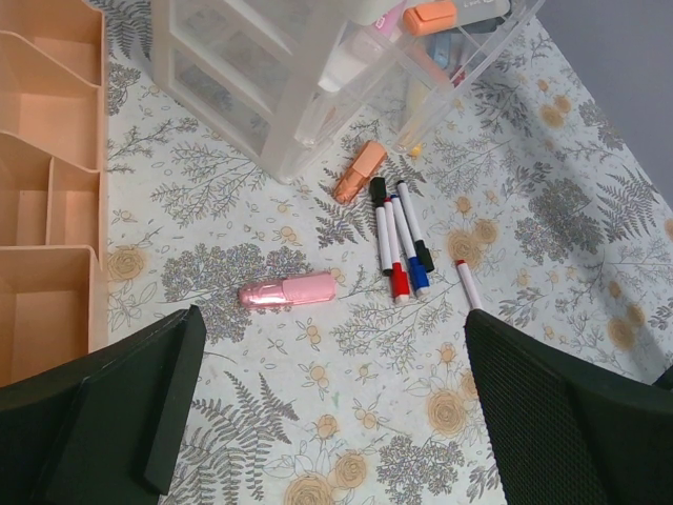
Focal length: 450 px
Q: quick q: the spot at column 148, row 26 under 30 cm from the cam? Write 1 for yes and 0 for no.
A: 0
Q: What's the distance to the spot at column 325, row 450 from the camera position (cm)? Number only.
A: 36.6
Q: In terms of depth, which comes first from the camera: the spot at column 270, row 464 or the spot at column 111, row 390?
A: spot at column 111, row 390
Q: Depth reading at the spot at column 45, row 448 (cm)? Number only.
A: 6.9
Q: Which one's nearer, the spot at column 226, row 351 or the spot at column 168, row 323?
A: spot at column 168, row 323
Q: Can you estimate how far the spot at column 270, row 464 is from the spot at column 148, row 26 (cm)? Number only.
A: 43.2
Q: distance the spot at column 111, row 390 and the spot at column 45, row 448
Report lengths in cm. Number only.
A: 2.0
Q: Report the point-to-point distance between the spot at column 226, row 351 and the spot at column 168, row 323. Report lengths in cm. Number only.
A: 25.4
